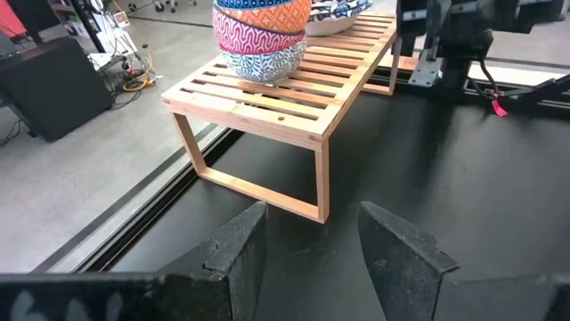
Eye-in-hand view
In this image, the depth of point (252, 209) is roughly ninety-eight millimetres.
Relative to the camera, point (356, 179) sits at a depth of four hundred eighty-two millimetres.
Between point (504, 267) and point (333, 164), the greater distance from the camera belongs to point (333, 164).
